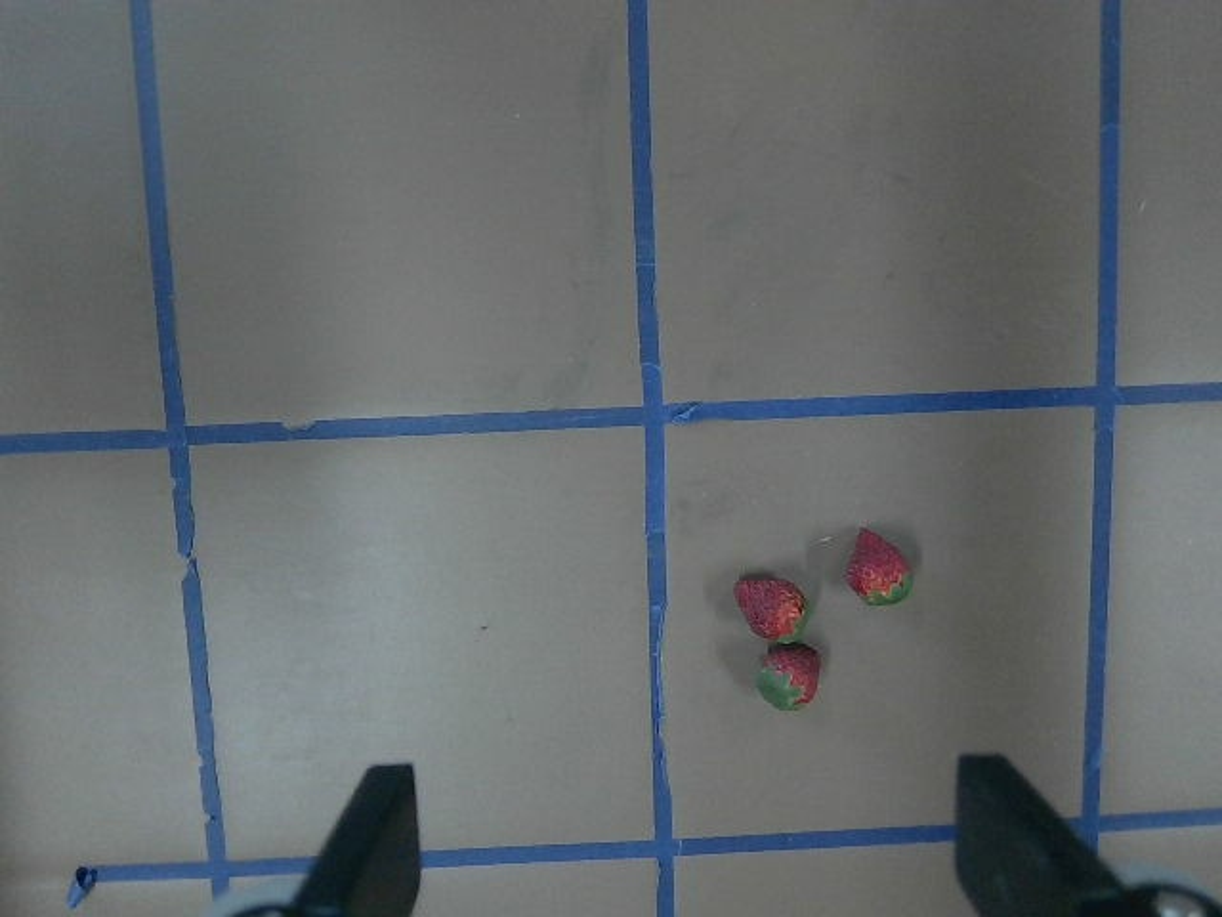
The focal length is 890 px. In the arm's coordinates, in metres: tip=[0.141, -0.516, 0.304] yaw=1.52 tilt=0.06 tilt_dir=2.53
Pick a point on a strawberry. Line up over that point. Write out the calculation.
Strawberry: at (881, 574)
Spot straight below the gripper: (626, 538)
Offset right in the picture ≈ 0.126 m
Offset up in the picture ≈ -0.018 m
Picture right, in the arm's axes = (cos(yaw), sin(yaw)) = (cos(1.52), sin(1.52)) = (0.051, 0.999)
Picture up, in the arm's axes = (-sin(yaw), cos(yaw)) = (-0.999, 0.051)
Move = offset right × picture right + offset up × picture up = 0.126 × (0.051, 0.999) + (-0.018) × (-0.999, 0.051) = (0.024, 0.125) m
Goal = tip + move = (0.141, -0.516) + (0.024, 0.125) = (0.165, -0.391) m
Distance to move = √(0.024² + 0.125²) = 0.127 m
Lined up before the move (within 0.02 m)? 0.127 ≥ 0.02, so no
